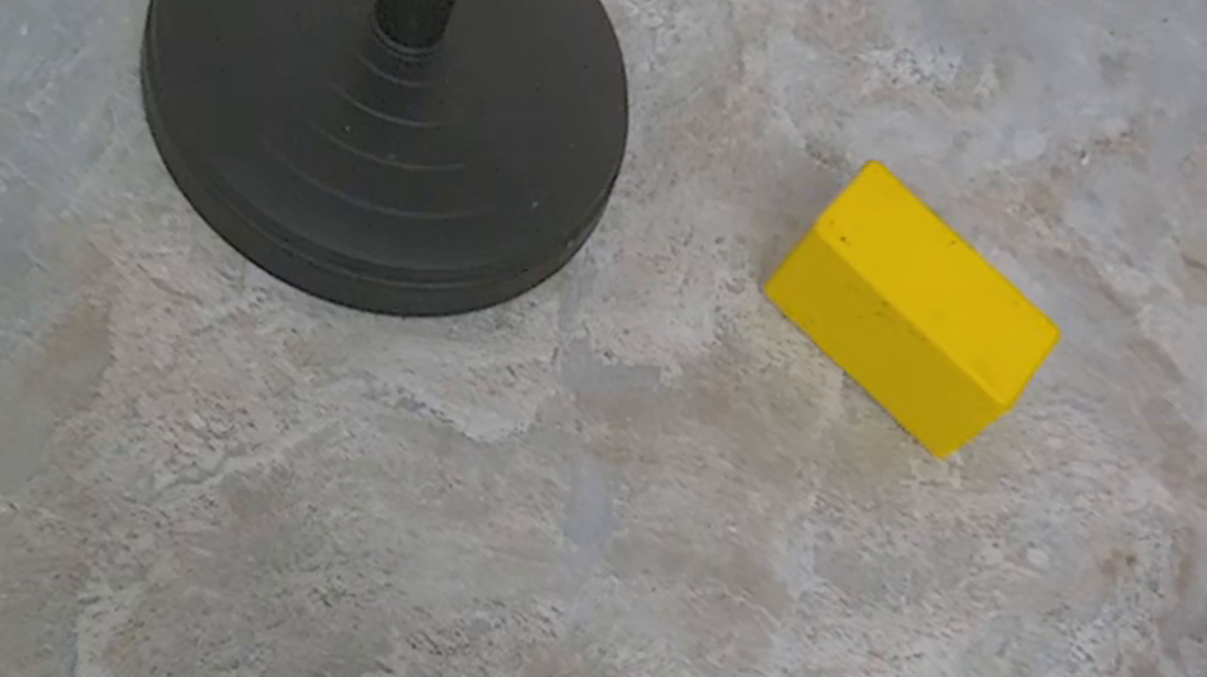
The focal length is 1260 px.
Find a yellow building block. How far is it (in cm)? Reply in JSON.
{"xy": [899, 300], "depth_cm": 27.2}
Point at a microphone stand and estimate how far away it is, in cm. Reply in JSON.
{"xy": [388, 88], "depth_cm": 26.8}
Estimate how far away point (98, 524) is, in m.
0.235
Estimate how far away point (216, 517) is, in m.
0.241
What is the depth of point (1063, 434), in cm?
30.3
